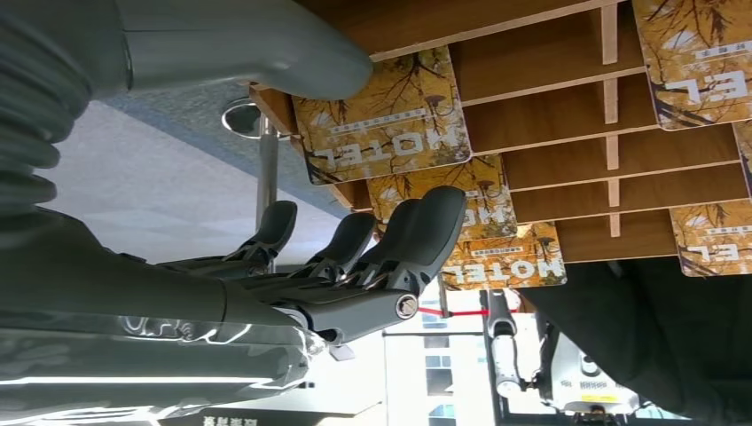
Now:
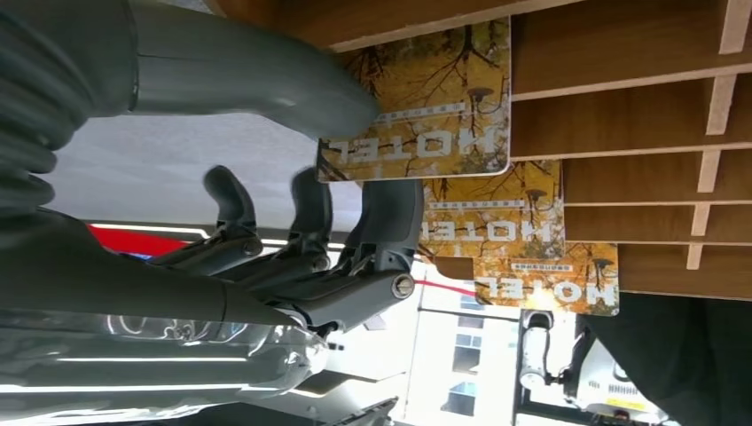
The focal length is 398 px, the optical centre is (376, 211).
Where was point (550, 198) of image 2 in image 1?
[497, 186]
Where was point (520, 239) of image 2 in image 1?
[480, 222]
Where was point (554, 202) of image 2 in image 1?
[502, 189]
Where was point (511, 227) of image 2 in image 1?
[470, 214]
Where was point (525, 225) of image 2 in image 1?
[481, 211]
